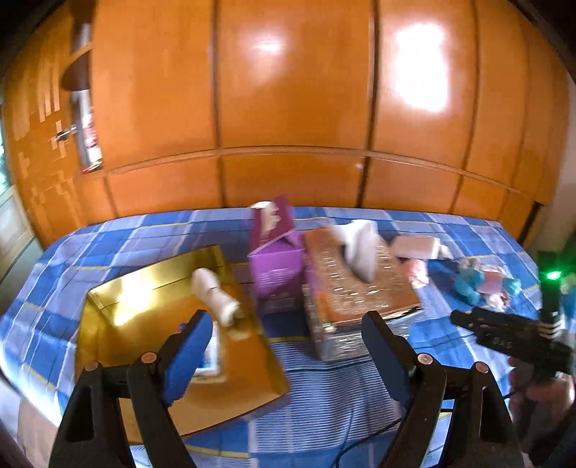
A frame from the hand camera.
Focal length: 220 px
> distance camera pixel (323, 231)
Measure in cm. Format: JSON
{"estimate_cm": 30.7}
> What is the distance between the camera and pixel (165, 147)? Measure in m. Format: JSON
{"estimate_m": 0.464}
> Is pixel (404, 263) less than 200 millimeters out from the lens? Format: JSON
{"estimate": false}
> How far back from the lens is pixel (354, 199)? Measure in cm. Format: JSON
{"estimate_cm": 60.3}
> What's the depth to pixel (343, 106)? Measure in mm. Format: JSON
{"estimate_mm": 438}
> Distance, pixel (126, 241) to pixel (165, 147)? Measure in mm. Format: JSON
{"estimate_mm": 262}
